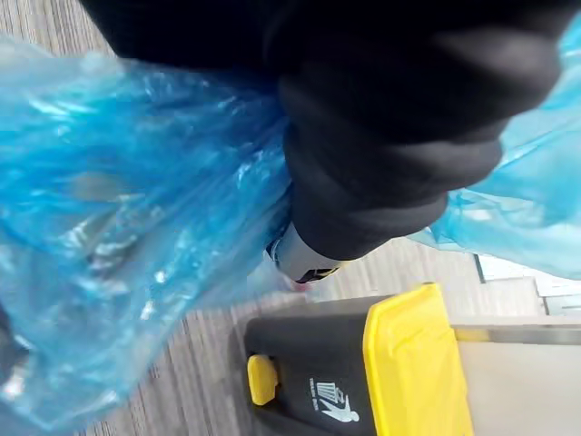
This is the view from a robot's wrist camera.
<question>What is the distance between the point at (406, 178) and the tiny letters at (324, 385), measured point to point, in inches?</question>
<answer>around 23.0 in</answer>
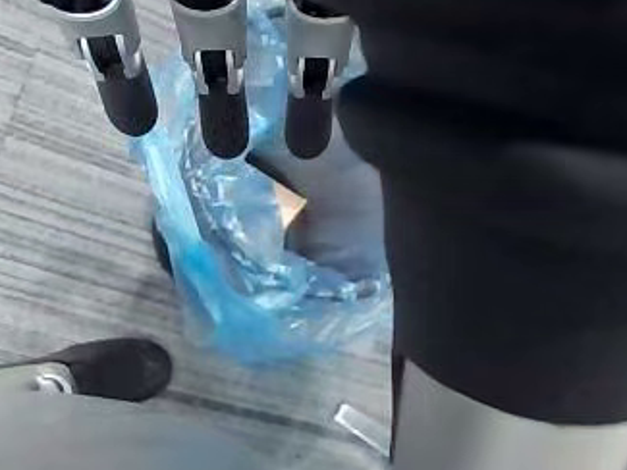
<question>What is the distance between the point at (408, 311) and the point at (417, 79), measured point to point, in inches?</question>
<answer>around 1.0 in</answer>
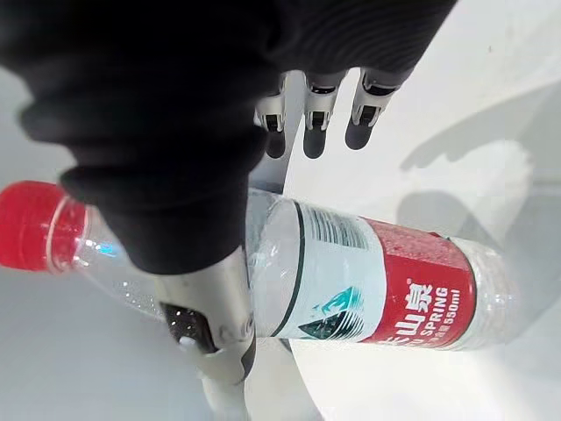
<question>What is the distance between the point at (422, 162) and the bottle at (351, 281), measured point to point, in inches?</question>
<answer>around 5.4 in</answer>
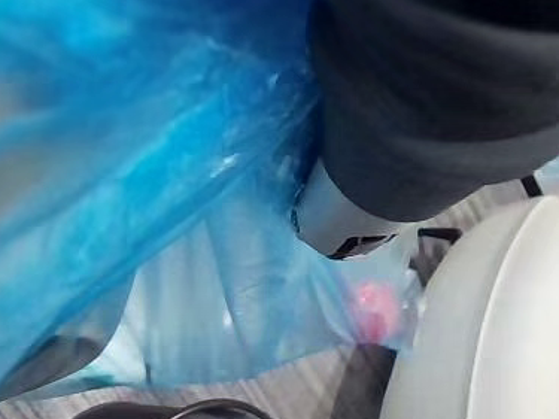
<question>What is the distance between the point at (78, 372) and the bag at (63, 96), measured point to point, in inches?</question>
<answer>around 3.0 in</answer>
